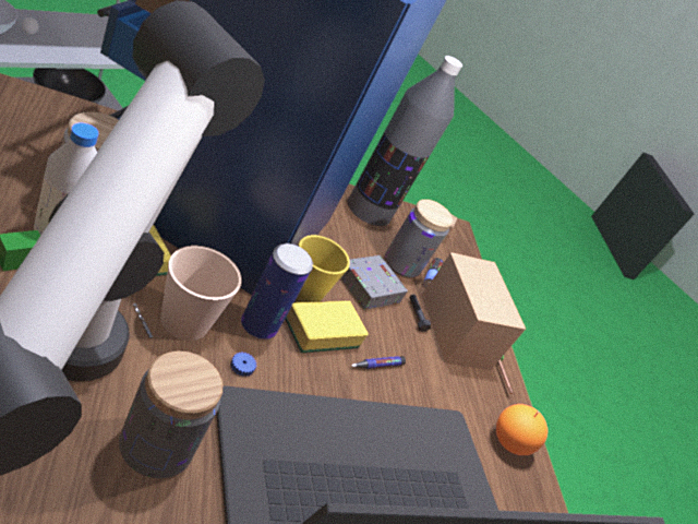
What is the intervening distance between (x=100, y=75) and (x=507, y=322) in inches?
62.58

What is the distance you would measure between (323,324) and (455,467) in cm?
25.4

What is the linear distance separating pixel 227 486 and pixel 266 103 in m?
0.443

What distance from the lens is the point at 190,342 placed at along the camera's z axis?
36.11 inches

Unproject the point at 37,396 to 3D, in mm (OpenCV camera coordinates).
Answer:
(-201, 87, 464)

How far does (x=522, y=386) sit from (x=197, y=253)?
0.551 m

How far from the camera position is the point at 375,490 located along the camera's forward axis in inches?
33.68

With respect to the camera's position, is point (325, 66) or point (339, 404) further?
point (339, 404)

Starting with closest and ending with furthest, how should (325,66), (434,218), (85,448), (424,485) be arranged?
1. (85,448)
2. (325,66)
3. (424,485)
4. (434,218)

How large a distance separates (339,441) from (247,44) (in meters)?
0.487

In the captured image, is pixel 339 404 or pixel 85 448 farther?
pixel 339 404

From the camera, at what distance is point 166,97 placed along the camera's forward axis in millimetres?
597

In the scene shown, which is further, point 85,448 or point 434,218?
point 434,218

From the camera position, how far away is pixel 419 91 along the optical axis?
116.1 cm

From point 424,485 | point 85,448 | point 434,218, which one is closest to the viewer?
point 85,448

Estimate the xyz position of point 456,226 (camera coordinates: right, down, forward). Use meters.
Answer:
(0.208, -0.069, 1.415)

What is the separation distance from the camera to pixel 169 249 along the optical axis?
1025 millimetres

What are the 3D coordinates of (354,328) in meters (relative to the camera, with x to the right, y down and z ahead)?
(0.008, 0.092, 1.020)

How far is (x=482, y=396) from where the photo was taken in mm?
1080

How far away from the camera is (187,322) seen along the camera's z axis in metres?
0.889

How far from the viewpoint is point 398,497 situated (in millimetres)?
863

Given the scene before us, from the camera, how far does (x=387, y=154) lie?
1.215 metres

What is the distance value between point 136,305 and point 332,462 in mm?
317
